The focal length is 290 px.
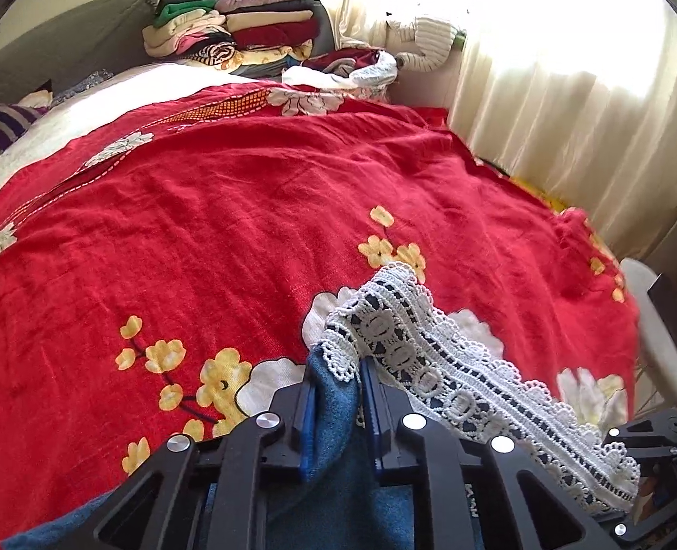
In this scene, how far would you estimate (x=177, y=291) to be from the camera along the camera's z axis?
0.16 meters

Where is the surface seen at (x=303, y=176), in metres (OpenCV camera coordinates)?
(-0.027, -0.078, 0.221)

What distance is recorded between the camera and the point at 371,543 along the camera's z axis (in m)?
0.08

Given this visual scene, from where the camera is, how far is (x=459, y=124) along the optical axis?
120.4 centimetres

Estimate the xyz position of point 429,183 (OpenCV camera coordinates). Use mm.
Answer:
(88, -89, 265)

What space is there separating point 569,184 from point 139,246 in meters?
1.58

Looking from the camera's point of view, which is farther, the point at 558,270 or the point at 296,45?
the point at 296,45

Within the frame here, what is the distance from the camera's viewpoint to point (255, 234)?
0.19 metres

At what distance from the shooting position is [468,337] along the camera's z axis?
156 mm

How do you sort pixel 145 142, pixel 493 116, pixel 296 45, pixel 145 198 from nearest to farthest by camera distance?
pixel 145 198
pixel 145 142
pixel 493 116
pixel 296 45

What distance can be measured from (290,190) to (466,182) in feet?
0.56

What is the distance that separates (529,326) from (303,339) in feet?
0.49

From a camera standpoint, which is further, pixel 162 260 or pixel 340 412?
pixel 162 260

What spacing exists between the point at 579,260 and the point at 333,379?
26.9cm

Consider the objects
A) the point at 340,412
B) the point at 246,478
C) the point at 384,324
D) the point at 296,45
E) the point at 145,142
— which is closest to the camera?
the point at 246,478

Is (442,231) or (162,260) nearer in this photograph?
(162,260)

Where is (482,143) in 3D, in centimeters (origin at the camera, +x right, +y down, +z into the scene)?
(69.9, -65.6, 120.6)

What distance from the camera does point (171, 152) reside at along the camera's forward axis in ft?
0.82

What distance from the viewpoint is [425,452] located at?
62 mm

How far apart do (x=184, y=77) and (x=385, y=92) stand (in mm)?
959

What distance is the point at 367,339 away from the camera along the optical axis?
0.12 m

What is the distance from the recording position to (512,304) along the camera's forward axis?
0.18 m

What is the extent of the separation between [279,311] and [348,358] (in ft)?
0.17
